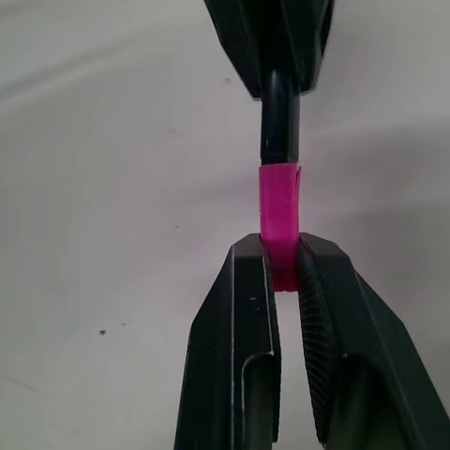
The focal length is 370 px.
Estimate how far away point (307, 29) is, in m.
0.09
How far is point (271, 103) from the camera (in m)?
0.10
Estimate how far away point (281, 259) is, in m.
0.09
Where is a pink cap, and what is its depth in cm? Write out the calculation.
Location: (279, 215)
Endpoints: (279, 163), (279, 291)
Size in pixels = 291 - 163 = 128 px
Physical size: about 3.2 cm
Depth = focal length * physical size / size in pixels = 370 * 3.2 / 128 = 9.2 cm
